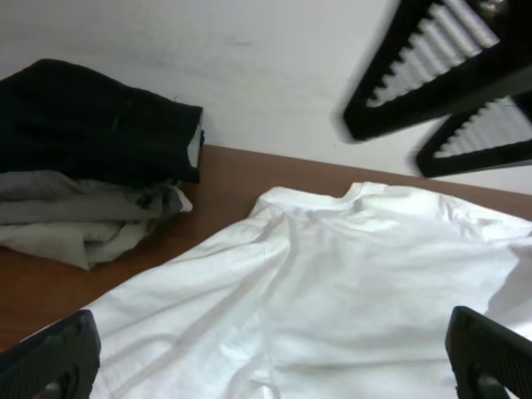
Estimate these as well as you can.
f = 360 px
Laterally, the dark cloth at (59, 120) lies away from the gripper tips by 23.9 centimetres to the left.
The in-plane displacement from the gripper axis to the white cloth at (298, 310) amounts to 2.1 centimetres to the right and 16.2 centimetres down.
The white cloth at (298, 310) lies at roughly 32.8 centimetres from the camera.
